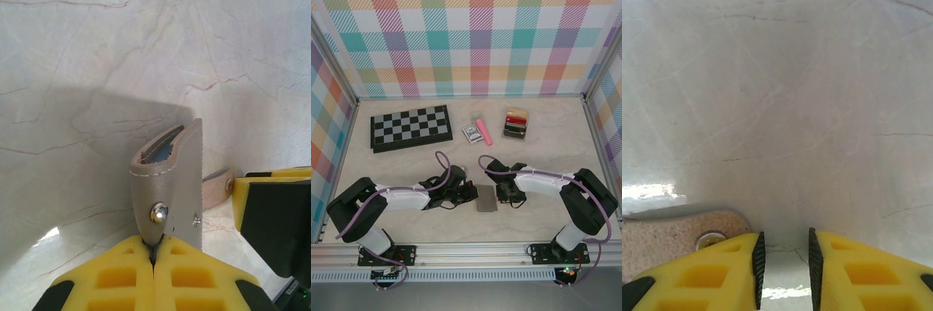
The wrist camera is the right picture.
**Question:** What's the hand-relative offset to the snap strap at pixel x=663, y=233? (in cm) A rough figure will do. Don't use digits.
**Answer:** Four centimetres left, then one centimetre up, then zero centimetres back.

